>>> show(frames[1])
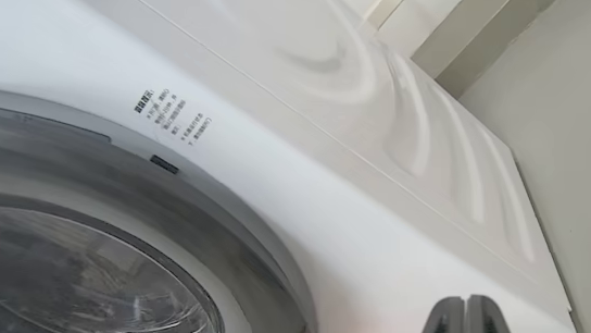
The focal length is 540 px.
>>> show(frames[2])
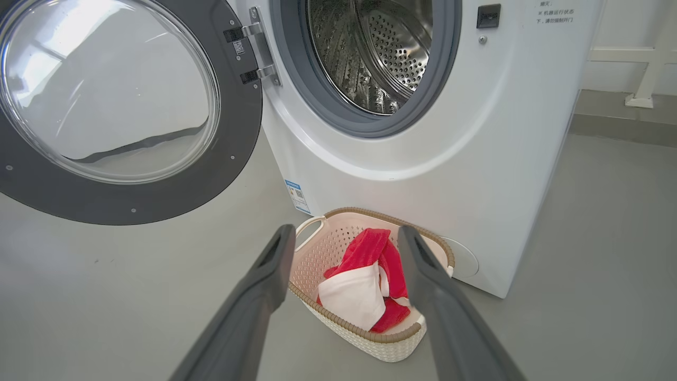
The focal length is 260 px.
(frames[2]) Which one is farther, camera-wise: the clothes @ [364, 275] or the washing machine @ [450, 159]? the clothes
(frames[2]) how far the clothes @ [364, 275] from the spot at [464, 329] 16.3 inches
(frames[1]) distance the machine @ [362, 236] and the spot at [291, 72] 6.8 inches
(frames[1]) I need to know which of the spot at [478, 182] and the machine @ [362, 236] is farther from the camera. the spot at [478, 182]
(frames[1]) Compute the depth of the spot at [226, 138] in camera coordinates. 18.2 inches
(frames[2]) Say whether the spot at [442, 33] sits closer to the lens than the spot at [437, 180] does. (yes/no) yes
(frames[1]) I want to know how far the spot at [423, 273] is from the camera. 20.2 inches
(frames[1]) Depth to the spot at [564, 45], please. 40.3 inches
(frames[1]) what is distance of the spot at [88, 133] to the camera 18.0 inches
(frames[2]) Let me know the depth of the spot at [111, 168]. 17.1 inches
